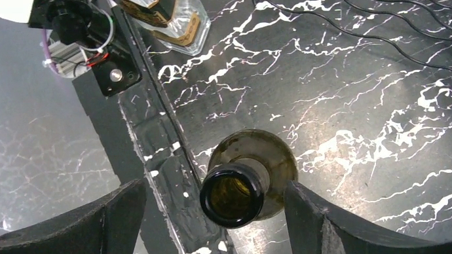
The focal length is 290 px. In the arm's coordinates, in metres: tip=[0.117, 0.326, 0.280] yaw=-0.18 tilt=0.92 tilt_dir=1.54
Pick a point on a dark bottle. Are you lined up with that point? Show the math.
Dark bottle: at (249, 201)
Going straight down, the gripper lands at: (212, 186)
Offset right in the picture ~ 0.022 m
Offset up in the picture ~ -0.004 m
Picture right, in the arm's axes = (cos(yaw), sin(yaw)) = (cos(-0.18), sin(-0.18)) = (0.984, -0.179)
Picture up, in the arm's axes = (-sin(yaw), cos(yaw)) = (0.179, 0.984)
Move = offset right * picture right + offset up * picture up = 0.022 * (0.984, -0.179) + (-0.004) * (0.179, 0.984) = (0.021, -0.008) m
Goal = tip + move = (0.117, 0.326) + (0.021, -0.008) = (0.138, 0.318) m
Length of the move = sqrt(0.021**2 + (-0.008)**2) = 0.022 m
Lined up (within 0.02 m)? 0.022 >= 0.02, so no
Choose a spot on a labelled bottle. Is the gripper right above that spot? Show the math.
Labelled bottle: at (168, 12)
Going straight down, the gripper lands at: (212, 186)
Offset right in the picture ~ -0.076 m
Offset up in the picture ~ 0.169 m
Picture right, in the arm's axes = (cos(yaw), sin(yaw)) = (cos(-0.18), sin(-0.18)) = (0.984, -0.179)
Picture up, in the arm's axes = (-sin(yaw), cos(yaw)) = (0.179, 0.984)
Move = offset right * picture right + offset up * picture up = -0.076 * (0.984, -0.179) + 0.169 * (0.179, 0.984) = (-0.045, 0.180) m
Goal = tip + move = (0.117, 0.326) + (-0.045, 0.180) = (0.072, 0.506) m
Length of the move = sqrt((-0.045)**2 + 0.180**2) = 0.186 m
Lined up (within 0.02 m)? 0.186 >= 0.02, so no
